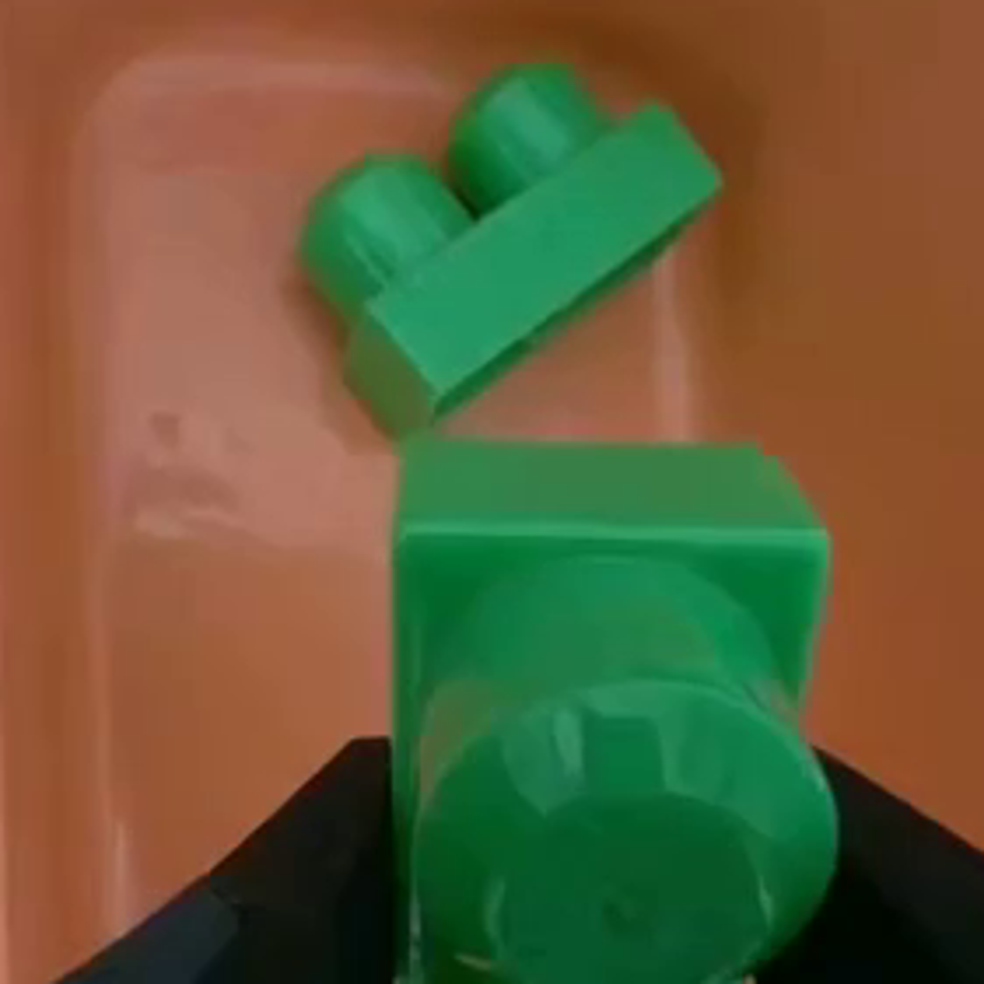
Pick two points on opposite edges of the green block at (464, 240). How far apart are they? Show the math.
Real span ≈ 5.6 cm
Opposite edges: (348, 330), (623, 119)
Span in pixels = √((623 - 348)² + (330 - 119)²) = 347 px
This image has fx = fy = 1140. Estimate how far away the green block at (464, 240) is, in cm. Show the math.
Depth = focal length × real span / span in pixels = 1140 × 5.6 / 347 = 18.4 cm
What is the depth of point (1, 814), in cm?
13.3
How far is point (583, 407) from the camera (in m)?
0.20
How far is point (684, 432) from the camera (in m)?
0.20
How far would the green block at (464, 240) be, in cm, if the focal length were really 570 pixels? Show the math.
Depth = focal length × real span / span in pixels = 570 × 5.6 / 347 = 9.2 cm
